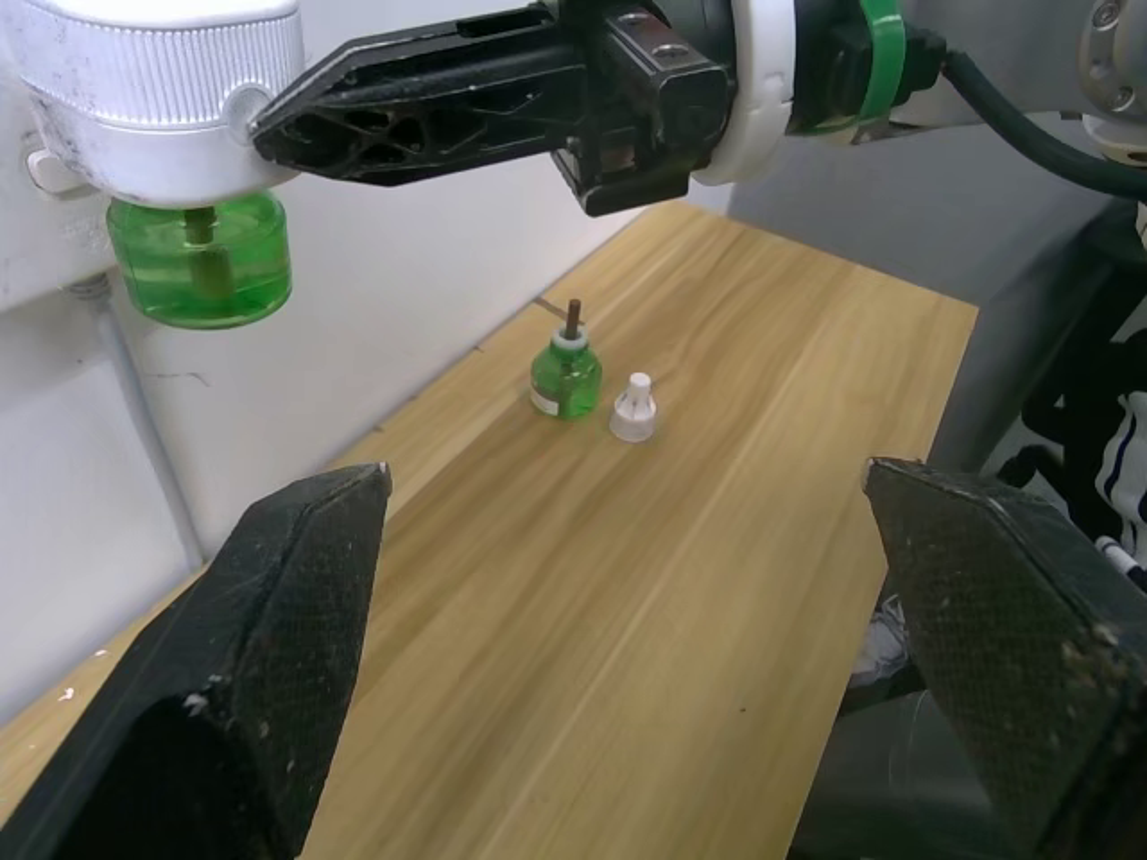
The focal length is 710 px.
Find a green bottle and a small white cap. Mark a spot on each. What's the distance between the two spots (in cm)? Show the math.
Green bottle: pixel (567, 368), depth ~ 43.8 cm
Small white cap: pixel (635, 411), depth ~ 42.9 cm
Offset in the image plane ~ 4.9 cm
Depth offset = 43.8 - 42.9 = 0.9 cm
Straight-line distance = sqrt(offset in the image plane**2 + depth offset**2) = sqrt(4.9**2 + 0.9**2) = 5.0 cm
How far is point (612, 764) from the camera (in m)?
0.296
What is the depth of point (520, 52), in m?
0.152
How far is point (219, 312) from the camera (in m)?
0.193
